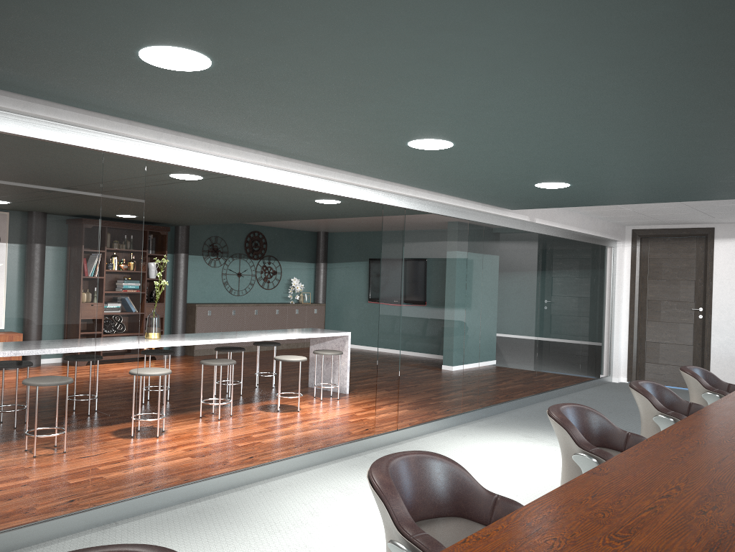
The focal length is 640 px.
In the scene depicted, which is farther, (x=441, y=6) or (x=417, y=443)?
(x=417, y=443)

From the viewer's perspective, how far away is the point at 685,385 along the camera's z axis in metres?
8.46

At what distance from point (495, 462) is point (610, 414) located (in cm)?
252

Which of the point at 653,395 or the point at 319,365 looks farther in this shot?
the point at 319,365

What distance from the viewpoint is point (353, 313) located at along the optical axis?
12188 millimetres

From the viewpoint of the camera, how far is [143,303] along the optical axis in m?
9.28

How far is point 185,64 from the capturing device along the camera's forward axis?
2247mm

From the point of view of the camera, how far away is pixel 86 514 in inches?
124

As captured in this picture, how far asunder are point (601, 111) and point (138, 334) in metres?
2.51

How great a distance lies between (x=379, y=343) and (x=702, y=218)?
199 inches

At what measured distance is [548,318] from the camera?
7.29 meters

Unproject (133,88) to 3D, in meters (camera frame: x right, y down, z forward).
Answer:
(-0.96, -0.77, 2.61)

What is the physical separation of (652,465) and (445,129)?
5.79 feet

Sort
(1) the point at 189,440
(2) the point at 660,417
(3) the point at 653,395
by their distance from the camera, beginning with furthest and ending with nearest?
(1) the point at 189,440, (3) the point at 653,395, (2) the point at 660,417

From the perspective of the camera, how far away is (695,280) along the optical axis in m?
8.44

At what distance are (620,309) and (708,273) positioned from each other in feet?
3.91

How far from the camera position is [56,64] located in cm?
235

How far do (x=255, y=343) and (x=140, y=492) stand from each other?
372 cm

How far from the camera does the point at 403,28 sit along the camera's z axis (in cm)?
190

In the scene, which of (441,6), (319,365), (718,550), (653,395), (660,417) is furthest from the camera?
(319,365)

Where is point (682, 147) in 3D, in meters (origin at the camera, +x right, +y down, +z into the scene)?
(1.64, -0.67, 3.32)

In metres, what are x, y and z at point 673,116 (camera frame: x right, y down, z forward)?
(1.32, -0.68, 2.74)

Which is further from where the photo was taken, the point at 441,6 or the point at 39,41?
the point at 39,41
